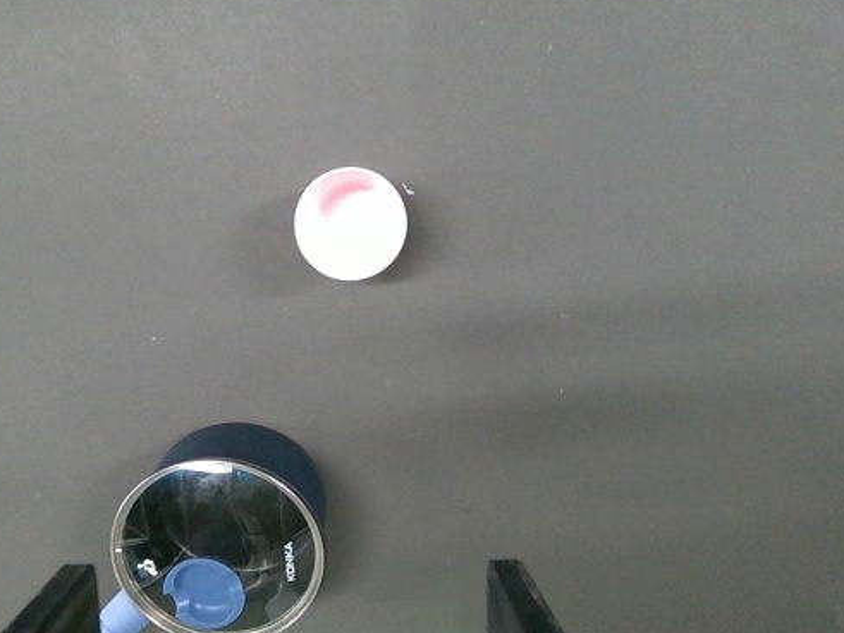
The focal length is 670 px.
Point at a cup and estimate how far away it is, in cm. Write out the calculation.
Position in the image: (349, 222)
Edges: (294, 224), (408, 224)
Span in the image = 408 - 294 = 114 px
True span: about 7.8 cm
Distance from the camera = focal length * true span / span in the image = 670 * 7.8 / 114 = 45.8 cm
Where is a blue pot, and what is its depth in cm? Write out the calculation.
Position in the image: (220, 528)
Edges: (112, 540), (322, 540)
Span in the image = 322 - 112 = 210 px
True span: about 16.7 cm
Distance from the camera = focal length * true span / span in the image = 670 * 16.7 / 210 = 53.3 cm
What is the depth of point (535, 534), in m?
0.601
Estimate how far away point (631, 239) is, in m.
0.521
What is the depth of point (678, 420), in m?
0.563
